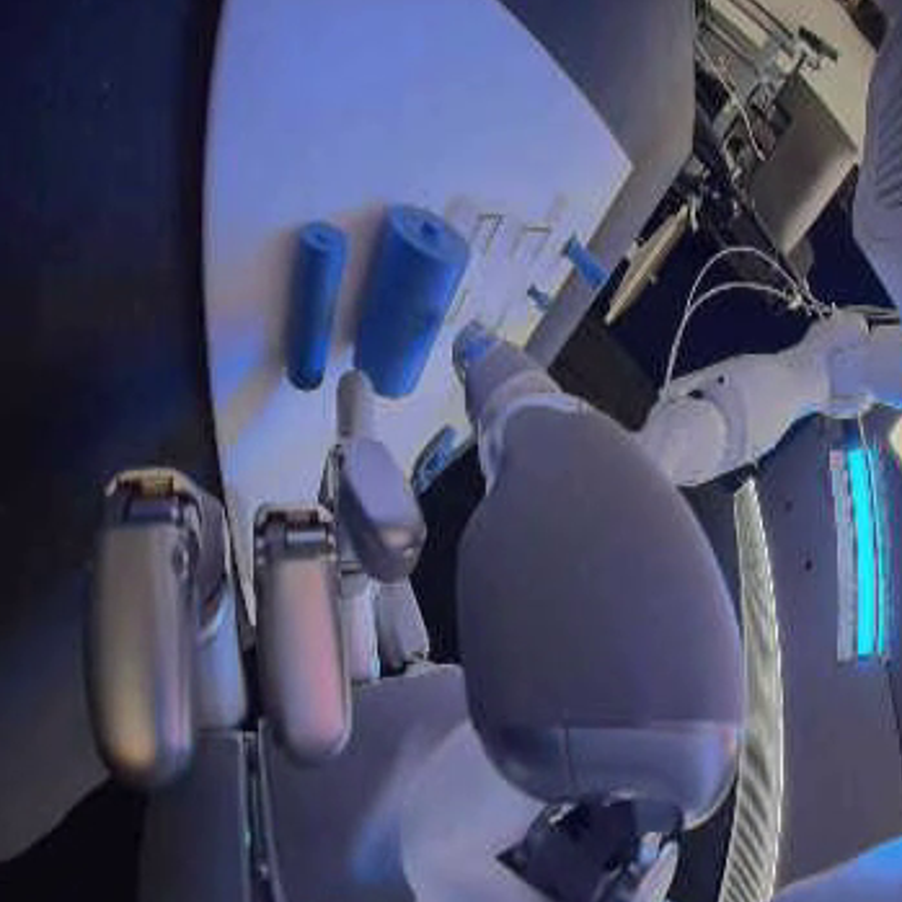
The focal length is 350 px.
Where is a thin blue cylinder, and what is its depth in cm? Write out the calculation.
Position in the image: (319, 303)
Edges: (306, 391), (322, 224)
Size in the image = √((322 - 306)² + (391 - 224)²) = 168 px
True size ≈ 4.9 cm
Depth = focal length × true size / size in the image = 350 × 4.9 / 168 = 10.2 cm
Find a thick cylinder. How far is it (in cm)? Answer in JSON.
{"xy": [412, 298], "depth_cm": 11.5}
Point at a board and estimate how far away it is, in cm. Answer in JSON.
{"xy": [381, 83], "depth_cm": 7.6}
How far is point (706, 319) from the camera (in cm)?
214.9
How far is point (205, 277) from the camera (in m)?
0.078
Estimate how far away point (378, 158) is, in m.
0.096
